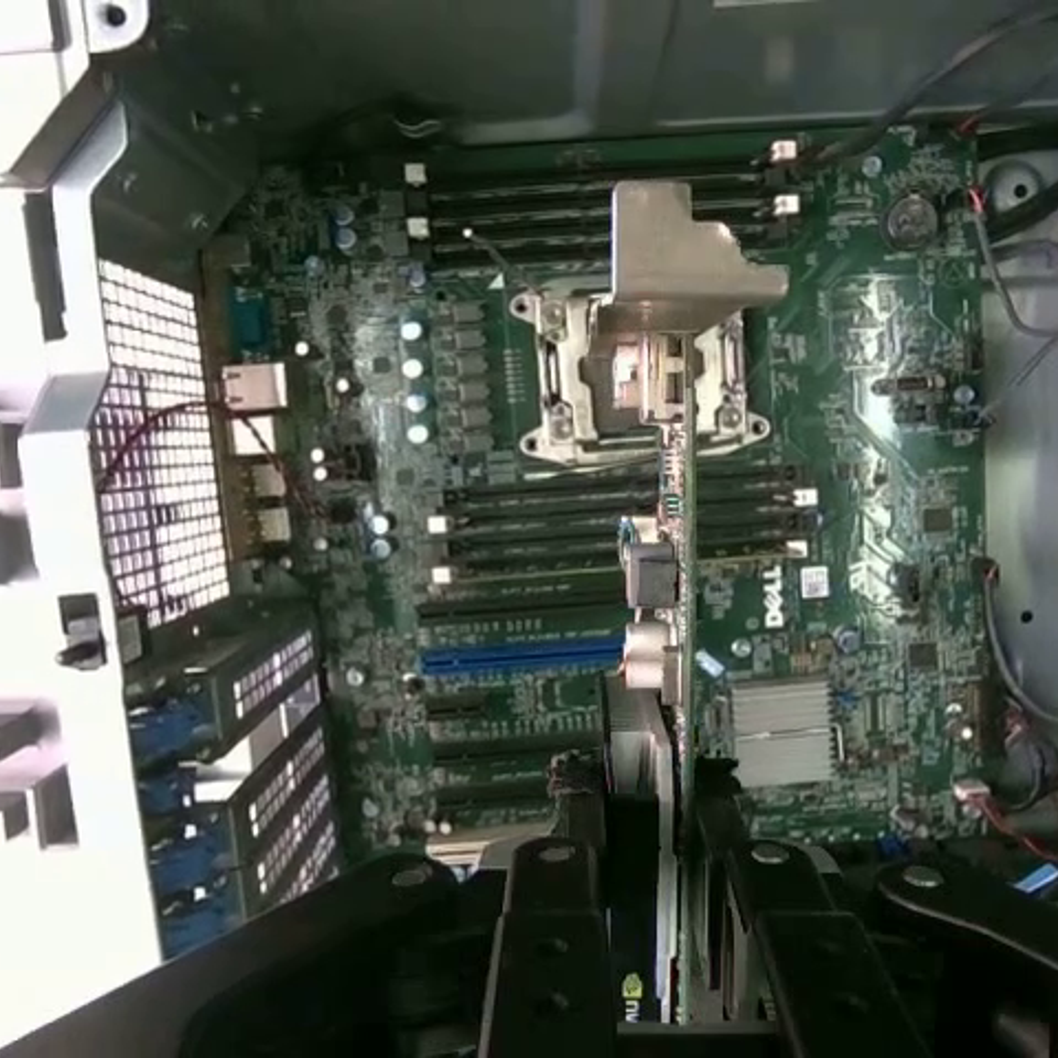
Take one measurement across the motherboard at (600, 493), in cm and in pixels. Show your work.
True size ≈ 30.7 cm
Edge pixels: (234, 507), (983, 480)
Size in pixels = √((983 - 234)² + (507 - 480)²) = 749 px
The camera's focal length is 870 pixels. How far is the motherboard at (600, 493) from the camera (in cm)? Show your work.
Depth = focal length · true size / size in pixels = 870 · 30.7 / 749 = 35.7 cm
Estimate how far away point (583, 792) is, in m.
0.137
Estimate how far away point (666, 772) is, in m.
0.136
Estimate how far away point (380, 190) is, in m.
0.346
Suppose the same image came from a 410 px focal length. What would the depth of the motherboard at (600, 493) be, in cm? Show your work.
Depth = focal length · true size / size in pixels = 410 · 30.7 / 749 = 16.8 cm
